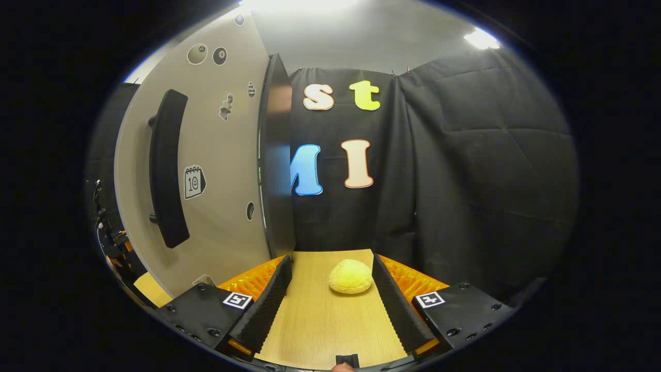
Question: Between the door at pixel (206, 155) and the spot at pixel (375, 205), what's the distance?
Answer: Around 82.3 centimeters, point to point.

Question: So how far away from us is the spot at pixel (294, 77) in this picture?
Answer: Its depth is about 83.2 centimeters.

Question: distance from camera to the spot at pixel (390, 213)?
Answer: It's about 86.3 centimeters away.

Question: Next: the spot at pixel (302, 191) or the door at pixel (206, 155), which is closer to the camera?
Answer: The nearer one is the door at pixel (206, 155).

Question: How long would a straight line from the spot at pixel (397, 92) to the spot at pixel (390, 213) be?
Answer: Roughly 86.5 centimeters.

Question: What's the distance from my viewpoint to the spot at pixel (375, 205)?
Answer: The camera is 87.5 centimeters from the spot at pixel (375, 205).

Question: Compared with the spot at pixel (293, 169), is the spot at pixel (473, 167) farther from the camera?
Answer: No.

